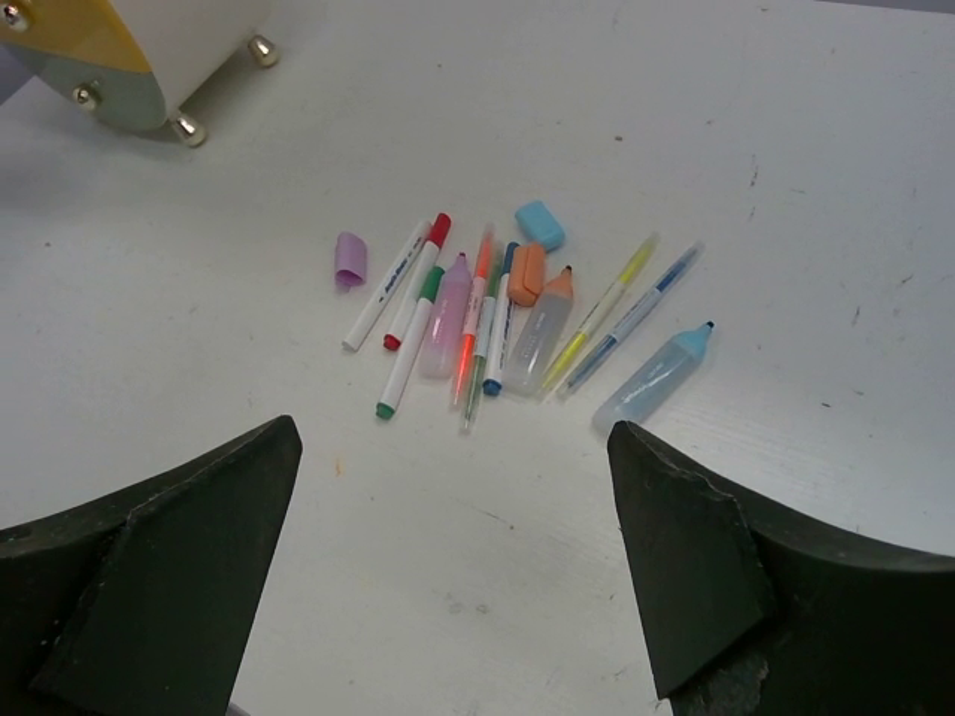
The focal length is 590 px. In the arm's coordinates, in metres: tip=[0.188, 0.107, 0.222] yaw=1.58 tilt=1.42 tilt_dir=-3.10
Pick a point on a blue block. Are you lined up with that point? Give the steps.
Blue block: pixel (539, 224)
Spot straight below the gripper: (534, 584)
Gap right in the picture ≈ 0.016 m
Gap up in the picture ≈ 0.248 m
Picture right, in the arm's axes = (cos(yaw), sin(yaw)) = (cos(1.58), sin(1.58)) = (-0.009, 1.000)
Picture up, in the arm's axes = (-sin(yaw), cos(yaw)) = (-1.000, -0.009)
Move = gap right · picture right + gap up · picture up = 0.016 · (-0.009, 1.000) + 0.248 · (-1.000, -0.009) = (-0.248, 0.014) m
Goal = tip + move = (0.188, 0.107) + (-0.248, 0.014) = (-0.060, 0.121) m
Length of the move = √((-0.248)² + 0.014²) = 0.248 m
Lined up (within 0.02 m)? 0.248 ≥ 0.02, so no
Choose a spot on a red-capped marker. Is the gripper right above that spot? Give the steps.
Red-capped marker: pixel (442, 224)
Spot straight below the gripper: (534, 584)
Gap right in the picture ≈ -0.060 m
Gap up in the picture ≈ 0.268 m
Picture right, in the arm's axes = (cos(yaw), sin(yaw)) = (cos(1.58), sin(1.58)) = (-0.009, 1.000)
Picture up, in the arm's axes = (-sin(yaw), cos(yaw)) = (-1.000, -0.009)
Move = gap right · picture right + gap up · picture up = -0.060 · (-0.009, 1.000) + 0.268 · (-1.000, -0.009) = (-0.267, -0.062) m
Goal = tip + move = (0.188, 0.107) + (-0.267, -0.062) = (-0.079, 0.045) m
Length of the move = √((-0.267)² + (-0.062)²) = 0.274 m
Lined up (within 0.02 m)? 0.274 ≥ 0.02, so no
